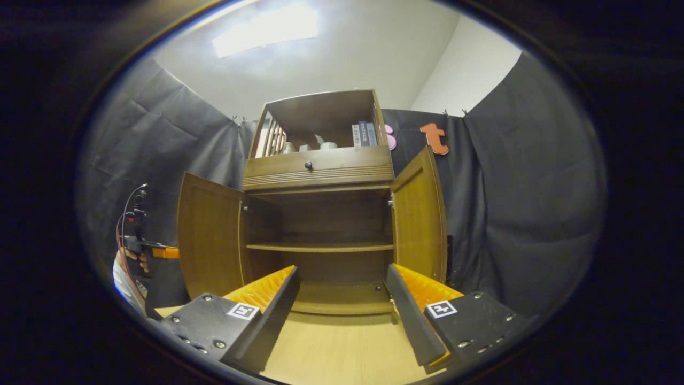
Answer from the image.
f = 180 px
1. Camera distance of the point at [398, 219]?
The point at [398, 219] sits about 37.9 cm away.
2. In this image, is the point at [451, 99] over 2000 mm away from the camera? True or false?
false
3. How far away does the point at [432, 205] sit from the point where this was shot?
21.2 cm or so.
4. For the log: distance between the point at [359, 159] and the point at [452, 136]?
approx 76.9 cm
